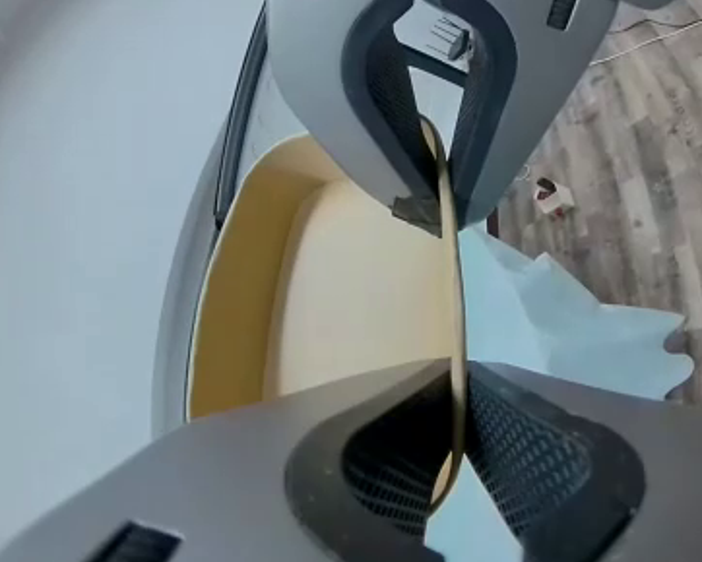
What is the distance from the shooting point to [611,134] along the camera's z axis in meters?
0.803

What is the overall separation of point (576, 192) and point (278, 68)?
1435 millimetres

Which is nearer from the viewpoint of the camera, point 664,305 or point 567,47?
point 567,47

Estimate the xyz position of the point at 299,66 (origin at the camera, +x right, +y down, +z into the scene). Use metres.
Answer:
(-0.024, -0.076, 0.093)

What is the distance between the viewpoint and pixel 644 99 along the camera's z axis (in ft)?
2.025

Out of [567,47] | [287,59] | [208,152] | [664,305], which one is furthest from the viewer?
[208,152]

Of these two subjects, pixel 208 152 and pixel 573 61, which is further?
pixel 208 152

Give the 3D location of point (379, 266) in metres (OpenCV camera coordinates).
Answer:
(0.015, -0.008, 0.161)

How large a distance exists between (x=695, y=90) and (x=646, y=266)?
721 mm

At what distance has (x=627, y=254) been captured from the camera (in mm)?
777

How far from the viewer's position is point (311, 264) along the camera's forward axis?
19.2 cm

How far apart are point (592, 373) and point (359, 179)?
1.545 ft

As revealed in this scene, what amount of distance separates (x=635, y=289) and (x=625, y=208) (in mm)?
335

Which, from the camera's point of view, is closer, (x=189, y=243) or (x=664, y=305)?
(x=664, y=305)

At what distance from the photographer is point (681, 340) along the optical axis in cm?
56.3

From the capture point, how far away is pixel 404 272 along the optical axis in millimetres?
151

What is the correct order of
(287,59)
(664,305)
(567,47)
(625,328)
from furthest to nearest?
1. (664,305)
2. (625,328)
3. (287,59)
4. (567,47)

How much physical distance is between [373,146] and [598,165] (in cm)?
137.4

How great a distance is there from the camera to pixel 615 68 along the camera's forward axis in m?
0.725

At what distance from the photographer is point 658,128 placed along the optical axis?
1.922 ft

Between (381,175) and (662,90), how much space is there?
4.542 feet

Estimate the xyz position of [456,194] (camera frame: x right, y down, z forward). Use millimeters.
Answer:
(44, -36, 116)

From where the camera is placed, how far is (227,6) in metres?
1.152
